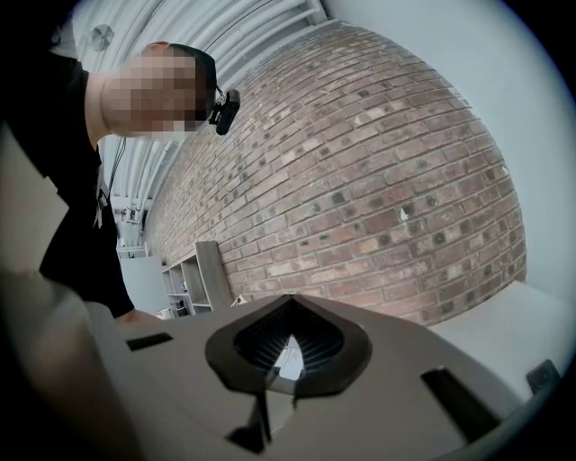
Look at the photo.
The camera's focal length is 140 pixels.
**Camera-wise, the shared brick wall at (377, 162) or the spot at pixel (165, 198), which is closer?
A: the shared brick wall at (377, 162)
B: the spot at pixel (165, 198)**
A

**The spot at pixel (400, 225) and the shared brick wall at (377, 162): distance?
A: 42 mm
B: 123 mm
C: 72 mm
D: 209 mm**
D

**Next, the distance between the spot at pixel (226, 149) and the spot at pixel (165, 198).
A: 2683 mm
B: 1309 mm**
B

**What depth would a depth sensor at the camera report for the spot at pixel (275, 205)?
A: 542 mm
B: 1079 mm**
A

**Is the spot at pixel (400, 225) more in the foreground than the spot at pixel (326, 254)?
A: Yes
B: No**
A

